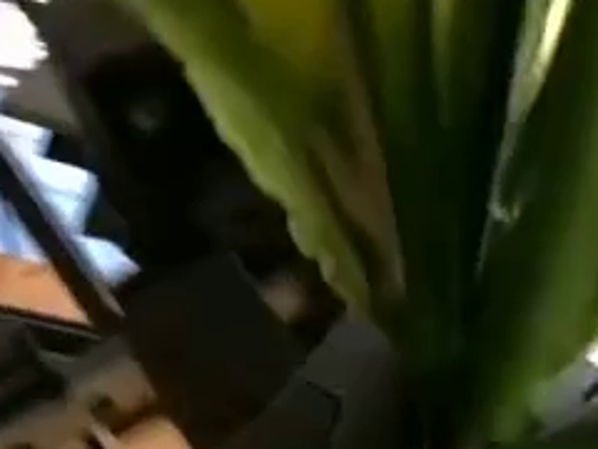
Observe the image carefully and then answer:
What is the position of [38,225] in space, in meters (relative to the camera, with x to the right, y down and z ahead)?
(-0.169, 0.000, 0.546)

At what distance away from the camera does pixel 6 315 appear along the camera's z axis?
0.62 meters

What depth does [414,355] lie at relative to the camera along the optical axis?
0.08 meters

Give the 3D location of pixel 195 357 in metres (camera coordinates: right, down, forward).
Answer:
(-0.022, 0.028, 0.178)

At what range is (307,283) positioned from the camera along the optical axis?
0.21 m

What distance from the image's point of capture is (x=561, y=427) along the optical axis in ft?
0.21

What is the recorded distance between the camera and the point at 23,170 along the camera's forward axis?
0.53m

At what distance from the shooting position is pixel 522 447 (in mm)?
68

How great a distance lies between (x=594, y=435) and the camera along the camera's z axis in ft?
0.21

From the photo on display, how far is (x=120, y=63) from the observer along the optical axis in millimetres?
189

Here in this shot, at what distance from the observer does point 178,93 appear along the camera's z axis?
7.90 inches
